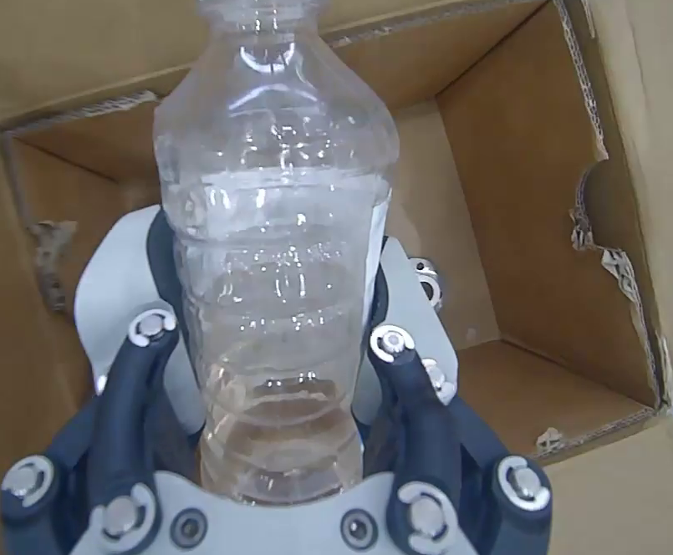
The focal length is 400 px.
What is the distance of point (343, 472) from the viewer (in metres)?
0.120

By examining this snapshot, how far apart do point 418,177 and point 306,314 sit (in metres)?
0.291

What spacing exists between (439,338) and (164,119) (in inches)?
3.25

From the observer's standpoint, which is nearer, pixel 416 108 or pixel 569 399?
pixel 569 399

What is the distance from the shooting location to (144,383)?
7.5cm

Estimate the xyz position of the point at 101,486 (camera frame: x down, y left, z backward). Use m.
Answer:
(0.034, 0.037, -0.060)

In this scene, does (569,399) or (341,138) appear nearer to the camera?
(341,138)

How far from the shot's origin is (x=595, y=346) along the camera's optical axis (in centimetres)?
27.4

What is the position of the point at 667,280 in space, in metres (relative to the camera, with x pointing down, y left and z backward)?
(0.001, -0.175, -0.228)

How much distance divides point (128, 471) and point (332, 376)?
0.055 metres

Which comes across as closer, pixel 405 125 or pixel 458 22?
pixel 458 22

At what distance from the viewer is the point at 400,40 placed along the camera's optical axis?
21.0 cm

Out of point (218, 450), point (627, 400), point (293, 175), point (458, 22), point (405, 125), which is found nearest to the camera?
point (293, 175)

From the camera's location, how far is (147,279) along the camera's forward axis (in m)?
0.094

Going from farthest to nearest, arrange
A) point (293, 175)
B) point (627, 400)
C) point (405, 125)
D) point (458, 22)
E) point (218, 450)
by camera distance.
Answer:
point (405, 125) → point (627, 400) → point (458, 22) → point (218, 450) → point (293, 175)

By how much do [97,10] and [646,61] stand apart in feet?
0.881

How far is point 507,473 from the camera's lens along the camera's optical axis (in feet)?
0.254

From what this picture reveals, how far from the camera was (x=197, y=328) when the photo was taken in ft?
0.311

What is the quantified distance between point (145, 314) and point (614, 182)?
251mm

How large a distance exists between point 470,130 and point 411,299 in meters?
0.262

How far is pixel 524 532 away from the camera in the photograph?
0.231ft

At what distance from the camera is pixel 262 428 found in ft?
0.355

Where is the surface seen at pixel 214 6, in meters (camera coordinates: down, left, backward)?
(-0.060, 0.026, -0.080)
